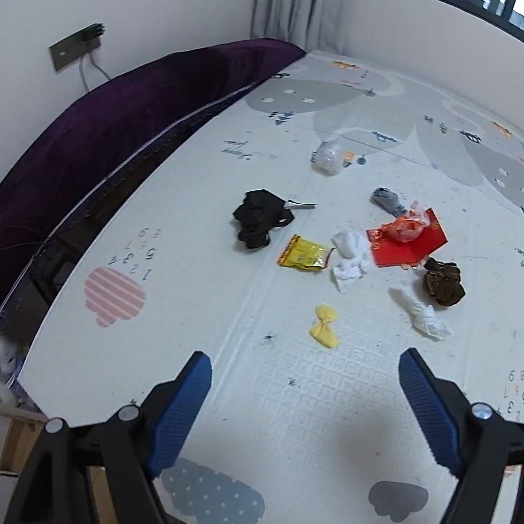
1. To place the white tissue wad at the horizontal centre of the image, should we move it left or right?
left
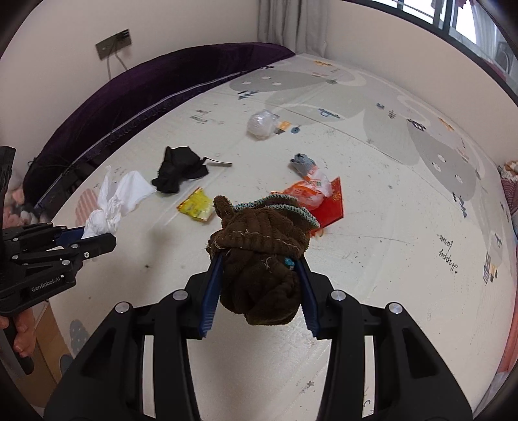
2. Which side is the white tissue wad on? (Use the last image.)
left
